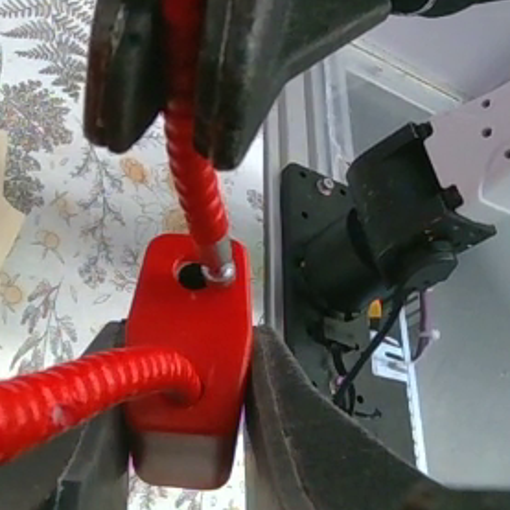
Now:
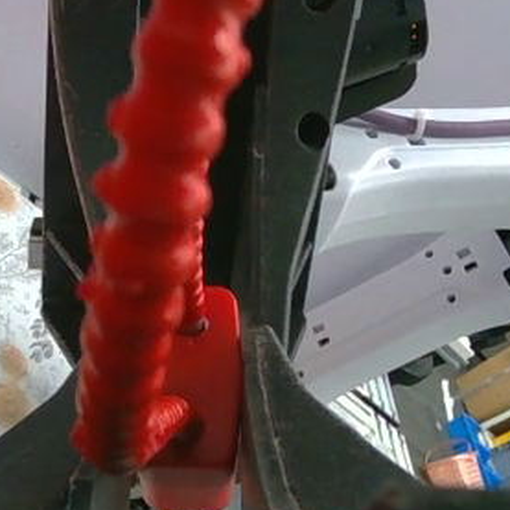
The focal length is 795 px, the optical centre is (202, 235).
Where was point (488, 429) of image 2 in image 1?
out of view
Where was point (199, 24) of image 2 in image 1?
moved
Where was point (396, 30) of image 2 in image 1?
out of view
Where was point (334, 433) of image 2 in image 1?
on the gripper
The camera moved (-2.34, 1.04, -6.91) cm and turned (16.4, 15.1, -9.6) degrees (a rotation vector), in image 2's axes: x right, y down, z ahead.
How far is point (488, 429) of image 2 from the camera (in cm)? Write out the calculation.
Same point in image 1: out of view, so can't triangulate
Depth by eye ≈ 413.4 cm
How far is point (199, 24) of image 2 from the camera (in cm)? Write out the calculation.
Same point in image 1: it moved, so can't triangulate
Depth by eye ≈ 5.6 cm
